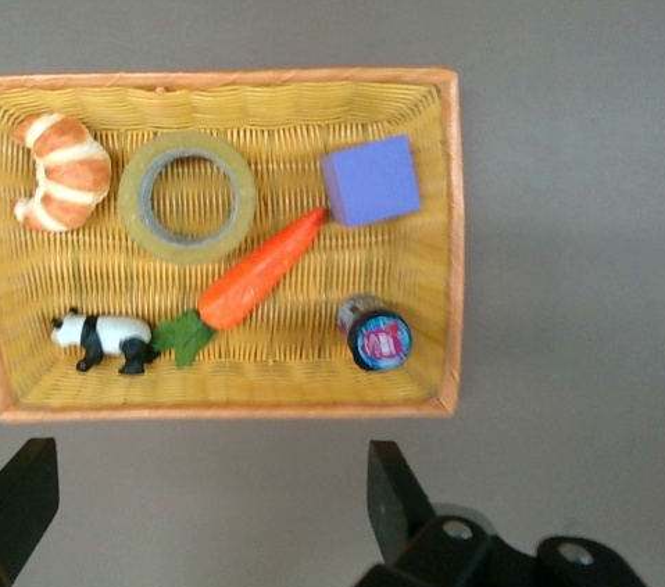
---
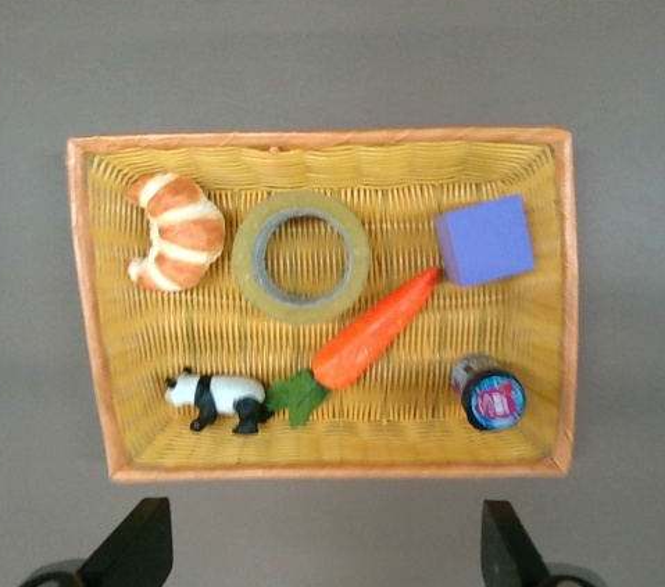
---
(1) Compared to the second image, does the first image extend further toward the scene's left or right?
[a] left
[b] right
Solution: b
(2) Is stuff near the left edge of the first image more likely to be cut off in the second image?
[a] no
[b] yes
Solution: a
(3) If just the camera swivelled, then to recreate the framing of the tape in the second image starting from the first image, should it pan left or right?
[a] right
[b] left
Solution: b
